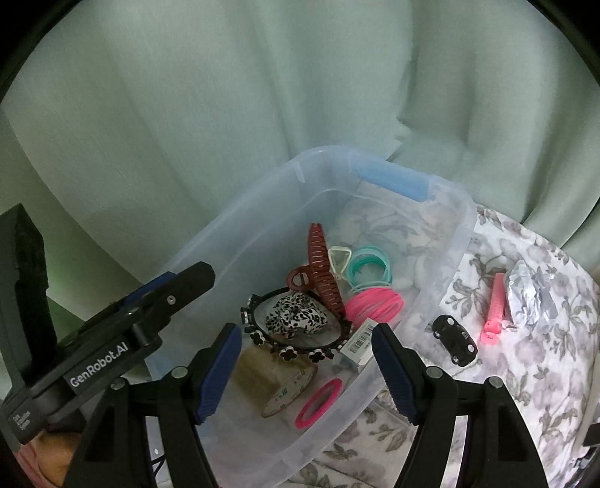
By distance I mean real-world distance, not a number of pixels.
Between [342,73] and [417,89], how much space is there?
12.8 cm

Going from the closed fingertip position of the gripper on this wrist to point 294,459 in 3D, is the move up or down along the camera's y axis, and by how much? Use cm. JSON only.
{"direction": "down", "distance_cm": 7.0}

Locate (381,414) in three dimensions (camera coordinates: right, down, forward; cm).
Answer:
(8.8, 17.3, 21.3)

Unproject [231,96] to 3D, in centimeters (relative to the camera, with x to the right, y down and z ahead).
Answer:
(-8.5, -19.4, 20.6)

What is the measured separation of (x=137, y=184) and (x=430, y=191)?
0.30 meters

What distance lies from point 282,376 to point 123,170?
257 millimetres

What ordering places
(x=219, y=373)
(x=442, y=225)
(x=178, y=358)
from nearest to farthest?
(x=219, y=373) → (x=178, y=358) → (x=442, y=225)

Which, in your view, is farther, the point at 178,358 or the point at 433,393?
the point at 178,358

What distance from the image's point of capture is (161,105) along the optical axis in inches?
6.49

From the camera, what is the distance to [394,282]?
1.019 feet

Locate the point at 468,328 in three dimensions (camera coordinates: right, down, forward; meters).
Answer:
(0.218, 0.085, 0.241)

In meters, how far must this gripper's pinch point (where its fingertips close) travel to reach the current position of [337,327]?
0.16

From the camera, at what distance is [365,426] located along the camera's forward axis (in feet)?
0.69

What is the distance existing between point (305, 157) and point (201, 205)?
14.6cm

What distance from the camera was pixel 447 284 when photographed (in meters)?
0.13

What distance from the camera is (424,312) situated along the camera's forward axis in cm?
12.5

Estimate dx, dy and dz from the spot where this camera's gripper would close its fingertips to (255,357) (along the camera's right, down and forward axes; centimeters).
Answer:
(-4.9, 5.6, 8.2)

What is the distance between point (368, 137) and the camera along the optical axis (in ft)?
1.16

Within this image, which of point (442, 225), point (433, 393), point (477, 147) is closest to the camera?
point (433, 393)

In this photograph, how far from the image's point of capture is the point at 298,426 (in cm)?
19.3

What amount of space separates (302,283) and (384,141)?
31.5cm

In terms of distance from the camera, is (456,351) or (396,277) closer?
(456,351)

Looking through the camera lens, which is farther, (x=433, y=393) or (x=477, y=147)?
(x=477, y=147)

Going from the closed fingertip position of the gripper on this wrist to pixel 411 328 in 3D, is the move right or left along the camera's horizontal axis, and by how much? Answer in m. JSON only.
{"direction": "right", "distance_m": 0.061}

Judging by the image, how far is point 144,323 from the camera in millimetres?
92

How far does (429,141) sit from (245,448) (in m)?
0.55

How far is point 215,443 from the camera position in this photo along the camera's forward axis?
21.9 centimetres
